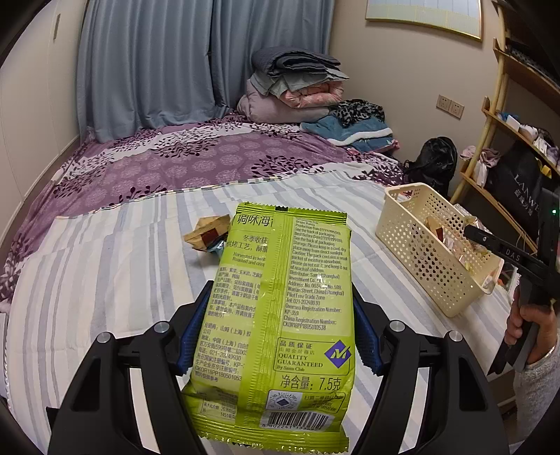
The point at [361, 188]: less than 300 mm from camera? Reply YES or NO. NO.
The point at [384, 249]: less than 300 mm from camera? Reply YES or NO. NO.
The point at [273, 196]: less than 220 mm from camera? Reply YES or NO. NO.
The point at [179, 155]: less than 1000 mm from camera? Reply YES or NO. YES.
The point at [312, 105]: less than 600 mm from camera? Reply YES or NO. NO.
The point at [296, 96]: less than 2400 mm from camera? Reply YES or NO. YES.
